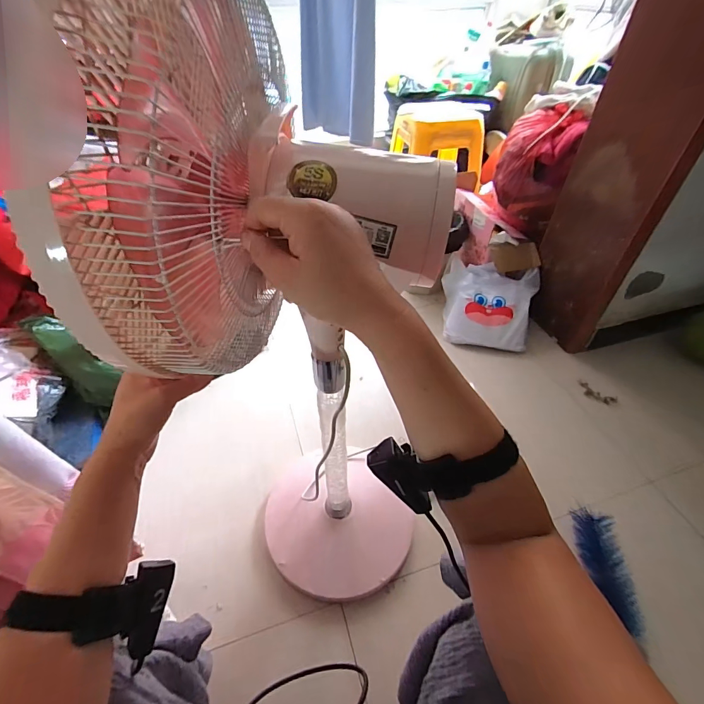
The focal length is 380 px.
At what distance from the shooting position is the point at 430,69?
6.872ft

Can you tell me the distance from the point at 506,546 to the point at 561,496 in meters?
1.300

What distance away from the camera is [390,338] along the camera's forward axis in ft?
0.847

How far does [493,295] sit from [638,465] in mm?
686

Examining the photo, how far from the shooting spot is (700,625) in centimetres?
98.2

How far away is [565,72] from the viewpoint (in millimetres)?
2033

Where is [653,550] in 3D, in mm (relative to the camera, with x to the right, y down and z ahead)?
(872, 576, 1084)

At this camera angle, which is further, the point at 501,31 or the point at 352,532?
the point at 501,31

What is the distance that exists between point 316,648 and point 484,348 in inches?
42.85

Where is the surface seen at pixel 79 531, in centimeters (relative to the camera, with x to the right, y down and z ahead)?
(-22.2, 14.7, 30.6)

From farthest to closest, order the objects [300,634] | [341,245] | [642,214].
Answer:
[642,214] > [300,634] > [341,245]

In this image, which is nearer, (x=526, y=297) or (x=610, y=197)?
(x=610, y=197)

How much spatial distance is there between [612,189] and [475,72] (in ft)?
4.775

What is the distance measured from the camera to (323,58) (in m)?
1.705

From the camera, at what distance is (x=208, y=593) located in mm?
784

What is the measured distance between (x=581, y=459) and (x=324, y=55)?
6.481 ft

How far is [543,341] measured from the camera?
140.4 cm

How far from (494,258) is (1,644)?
5.048ft

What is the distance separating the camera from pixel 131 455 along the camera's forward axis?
339 millimetres

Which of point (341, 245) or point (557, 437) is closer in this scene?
point (341, 245)

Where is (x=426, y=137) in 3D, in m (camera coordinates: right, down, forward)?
(0.309, -0.886, 1.553)

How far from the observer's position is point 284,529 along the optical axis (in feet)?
2.725

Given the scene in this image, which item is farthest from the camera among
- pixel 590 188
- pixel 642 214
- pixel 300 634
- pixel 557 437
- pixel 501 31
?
pixel 501 31
